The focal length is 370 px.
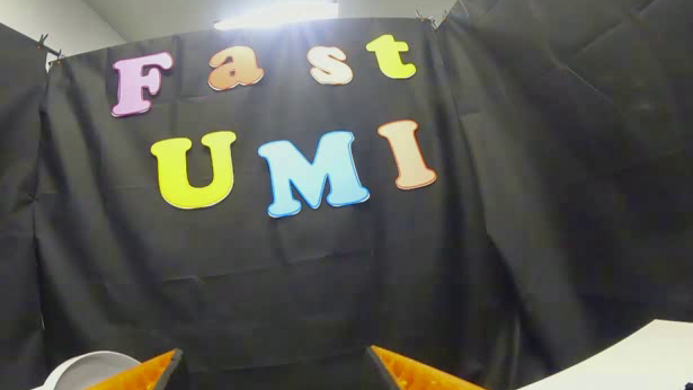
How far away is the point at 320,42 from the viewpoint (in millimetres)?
1572

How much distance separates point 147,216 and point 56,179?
1.422 ft

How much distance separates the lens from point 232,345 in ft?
3.425

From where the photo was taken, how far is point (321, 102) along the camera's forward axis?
1432mm

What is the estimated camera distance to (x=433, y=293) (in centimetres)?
118.5

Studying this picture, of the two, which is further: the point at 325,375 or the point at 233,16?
the point at 233,16

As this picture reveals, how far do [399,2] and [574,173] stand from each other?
3.014 m

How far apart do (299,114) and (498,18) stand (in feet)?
2.979

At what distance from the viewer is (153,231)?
1.144 metres

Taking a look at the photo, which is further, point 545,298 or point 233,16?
point 233,16

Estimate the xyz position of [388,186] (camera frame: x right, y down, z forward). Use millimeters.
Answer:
(149, -34, 1307)

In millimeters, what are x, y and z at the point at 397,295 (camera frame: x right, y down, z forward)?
(174, 374, 1164)

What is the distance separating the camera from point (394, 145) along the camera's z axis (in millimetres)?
1378

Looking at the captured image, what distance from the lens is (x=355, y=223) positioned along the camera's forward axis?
48.79 inches

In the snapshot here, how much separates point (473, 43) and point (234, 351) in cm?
157.9

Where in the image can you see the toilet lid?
(96, 371)

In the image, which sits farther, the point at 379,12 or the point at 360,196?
the point at 379,12

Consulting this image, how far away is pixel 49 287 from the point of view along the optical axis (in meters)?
0.936
